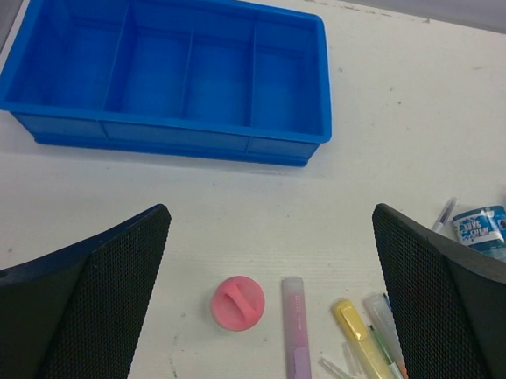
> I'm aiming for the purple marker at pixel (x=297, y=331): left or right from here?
right
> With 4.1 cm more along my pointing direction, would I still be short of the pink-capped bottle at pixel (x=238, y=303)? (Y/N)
N
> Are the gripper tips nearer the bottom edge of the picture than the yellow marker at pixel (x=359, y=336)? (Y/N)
N
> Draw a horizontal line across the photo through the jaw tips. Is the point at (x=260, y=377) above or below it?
below
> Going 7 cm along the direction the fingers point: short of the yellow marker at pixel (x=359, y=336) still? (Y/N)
N
